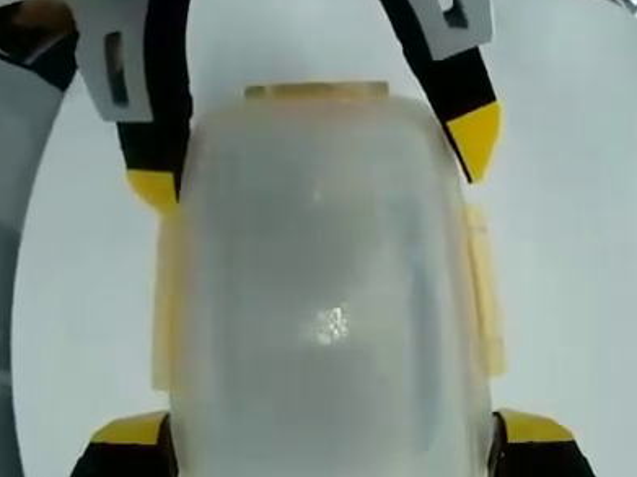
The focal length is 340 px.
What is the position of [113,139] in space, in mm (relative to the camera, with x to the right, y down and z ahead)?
(-156, -76, 221)

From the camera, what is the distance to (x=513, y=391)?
15.9 cm

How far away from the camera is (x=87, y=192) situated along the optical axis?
0.674 ft

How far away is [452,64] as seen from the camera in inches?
3.39

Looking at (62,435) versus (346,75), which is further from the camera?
(346,75)

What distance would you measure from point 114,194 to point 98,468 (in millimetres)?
190

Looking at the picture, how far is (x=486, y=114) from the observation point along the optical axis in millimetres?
96

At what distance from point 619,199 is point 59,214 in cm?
43.8

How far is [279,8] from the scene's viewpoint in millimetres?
271

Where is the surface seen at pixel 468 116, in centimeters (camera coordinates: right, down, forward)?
(4.7, -3.9, 9.8)

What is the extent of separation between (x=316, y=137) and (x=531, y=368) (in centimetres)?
17.9

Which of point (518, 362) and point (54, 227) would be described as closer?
point (518, 362)

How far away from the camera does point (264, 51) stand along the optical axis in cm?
24.7

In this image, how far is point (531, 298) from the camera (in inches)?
6.99

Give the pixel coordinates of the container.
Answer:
[325, 341]

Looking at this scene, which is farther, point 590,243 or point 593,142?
point 593,142

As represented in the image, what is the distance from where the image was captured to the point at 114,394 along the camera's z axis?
0.525ft

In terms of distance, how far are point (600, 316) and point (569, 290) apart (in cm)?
3.5
